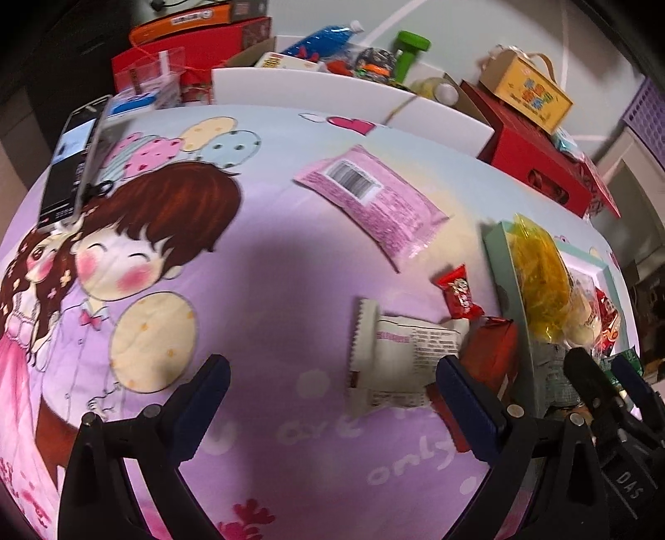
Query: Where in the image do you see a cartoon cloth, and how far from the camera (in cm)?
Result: 258,266, 15.6 cm
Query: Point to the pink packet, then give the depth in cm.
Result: 370,200, 16.0 cm
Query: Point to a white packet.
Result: 395,357
